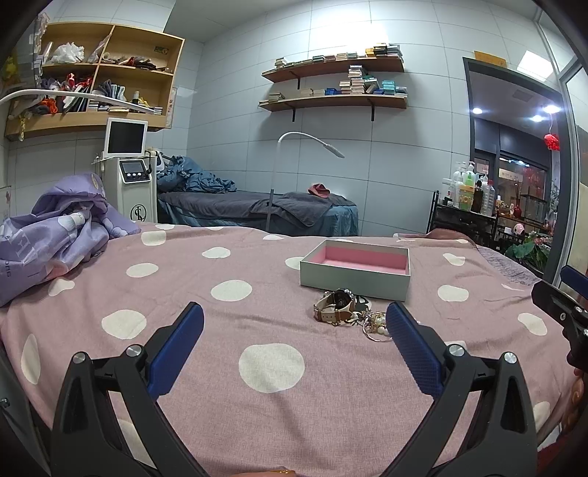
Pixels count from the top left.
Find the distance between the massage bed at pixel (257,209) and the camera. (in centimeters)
117.7 centimeters
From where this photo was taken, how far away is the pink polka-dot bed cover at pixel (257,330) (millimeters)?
269 millimeters
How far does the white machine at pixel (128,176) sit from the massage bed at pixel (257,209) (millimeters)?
898 millimeters
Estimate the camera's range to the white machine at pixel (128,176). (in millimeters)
1126 millimeters
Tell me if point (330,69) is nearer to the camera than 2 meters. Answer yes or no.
Yes
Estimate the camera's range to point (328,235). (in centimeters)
114.9 centimeters
